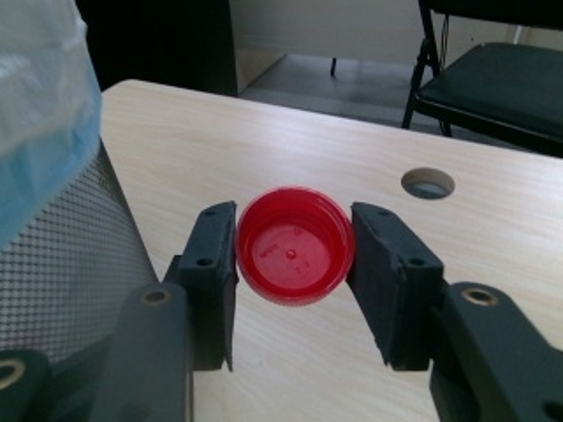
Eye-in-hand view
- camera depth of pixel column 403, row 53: 1535 mm.
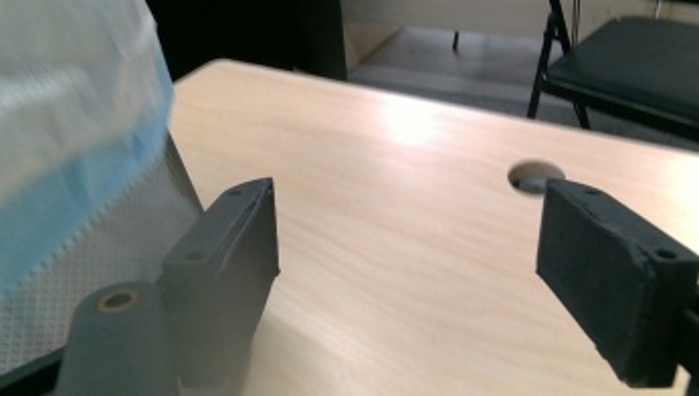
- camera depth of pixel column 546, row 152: 414 mm.
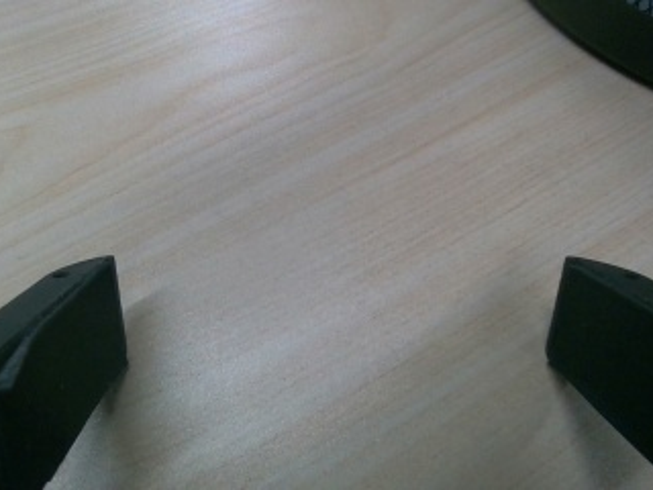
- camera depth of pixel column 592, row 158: 160 mm.
